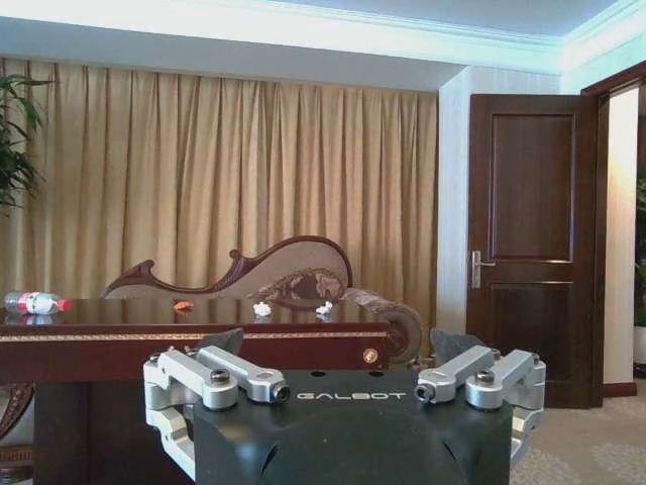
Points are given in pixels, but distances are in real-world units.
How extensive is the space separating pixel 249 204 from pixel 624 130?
8.970 ft

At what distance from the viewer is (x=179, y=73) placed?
309.5 centimetres

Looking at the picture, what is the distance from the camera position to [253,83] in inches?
125.68

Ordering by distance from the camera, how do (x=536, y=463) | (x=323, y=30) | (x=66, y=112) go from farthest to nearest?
(x=66, y=112) > (x=323, y=30) > (x=536, y=463)

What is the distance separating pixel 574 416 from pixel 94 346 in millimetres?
2669

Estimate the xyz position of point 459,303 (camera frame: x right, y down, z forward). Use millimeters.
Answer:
(960, 398, 2681)

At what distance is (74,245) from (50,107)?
104.5 centimetres

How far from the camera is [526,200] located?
251.4cm

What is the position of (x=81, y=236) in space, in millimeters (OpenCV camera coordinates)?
(-1806, -62, 2987)

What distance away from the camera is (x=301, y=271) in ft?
8.181

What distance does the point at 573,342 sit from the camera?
2499mm

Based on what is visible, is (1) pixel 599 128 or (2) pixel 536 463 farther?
(1) pixel 599 128

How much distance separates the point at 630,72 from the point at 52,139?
384.7 centimetres

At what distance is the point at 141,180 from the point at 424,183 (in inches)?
92.29

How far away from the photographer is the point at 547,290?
8.216 ft

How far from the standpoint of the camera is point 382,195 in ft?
11.227

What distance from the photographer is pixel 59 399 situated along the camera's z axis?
1.397 m

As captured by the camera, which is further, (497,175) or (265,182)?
(265,182)

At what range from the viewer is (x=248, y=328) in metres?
1.086

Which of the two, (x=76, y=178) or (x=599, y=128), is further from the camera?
(x=76, y=178)

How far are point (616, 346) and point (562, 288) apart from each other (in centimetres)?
71.5

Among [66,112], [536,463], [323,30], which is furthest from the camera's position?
[66,112]

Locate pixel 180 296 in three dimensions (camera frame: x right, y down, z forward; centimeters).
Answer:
(-88.8, 33.1, 253.4)
